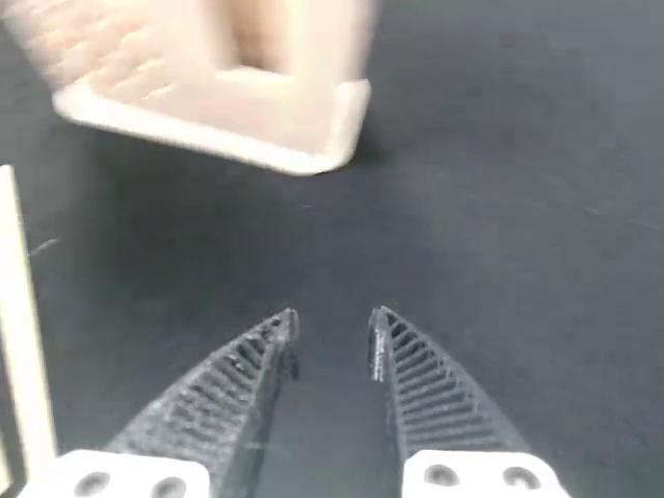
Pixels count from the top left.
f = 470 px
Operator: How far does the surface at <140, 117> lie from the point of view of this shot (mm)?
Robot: 228 mm
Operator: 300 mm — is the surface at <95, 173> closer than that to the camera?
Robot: yes
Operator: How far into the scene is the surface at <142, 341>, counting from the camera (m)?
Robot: 0.195 m
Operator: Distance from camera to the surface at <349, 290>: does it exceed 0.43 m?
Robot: no
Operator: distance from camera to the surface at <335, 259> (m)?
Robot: 0.213 m
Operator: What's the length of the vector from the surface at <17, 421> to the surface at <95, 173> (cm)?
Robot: 10.7 cm
